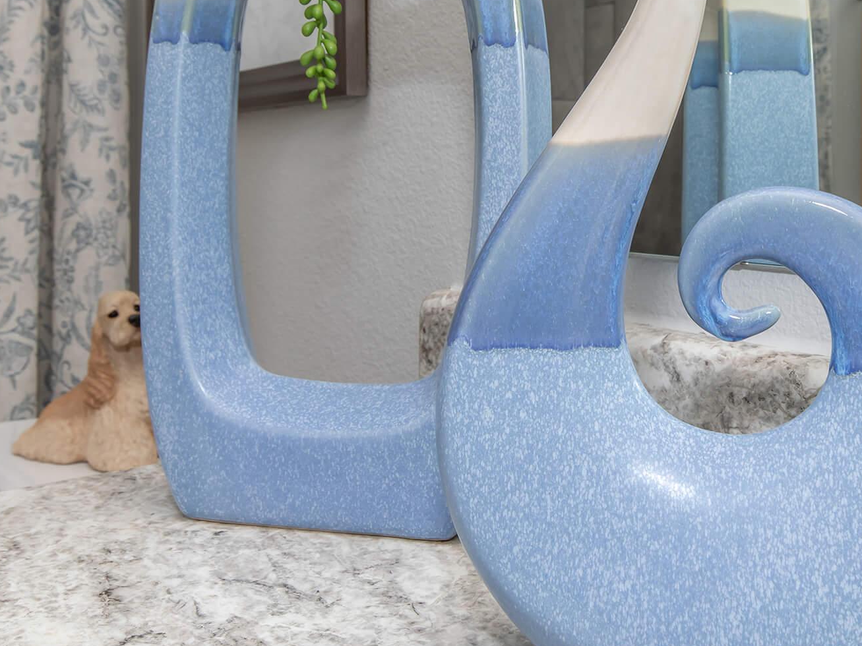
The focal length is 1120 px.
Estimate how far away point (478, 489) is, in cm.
38.1
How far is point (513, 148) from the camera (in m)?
0.565
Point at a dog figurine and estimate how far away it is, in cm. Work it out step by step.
Position in the image: (101, 400)
Endpoints: (72, 463), (137, 297)
Span in pixels = sqrt((137 - 72)**2 + (463 - 297)**2) = 178 px
Actual span ~ 12.5 cm
Distance = focal length * actual span / span in pixels = 1120 * 12.5 / 178 = 78.7 cm
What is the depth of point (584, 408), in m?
0.381
